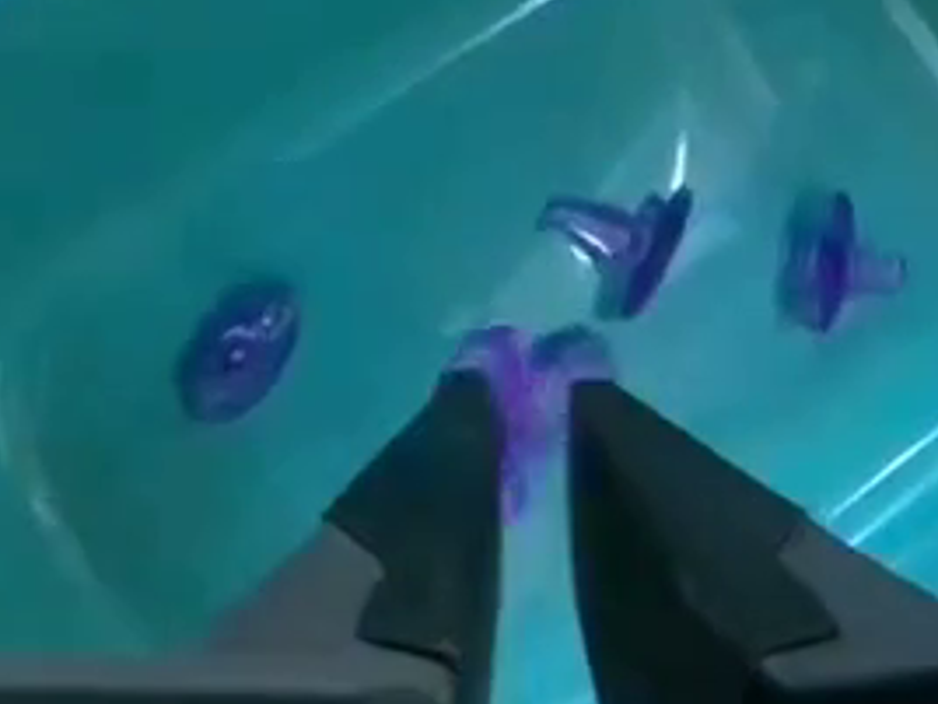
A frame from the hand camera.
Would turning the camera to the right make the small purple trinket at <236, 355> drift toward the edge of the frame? yes
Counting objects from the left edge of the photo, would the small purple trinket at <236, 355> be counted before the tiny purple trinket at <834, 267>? yes
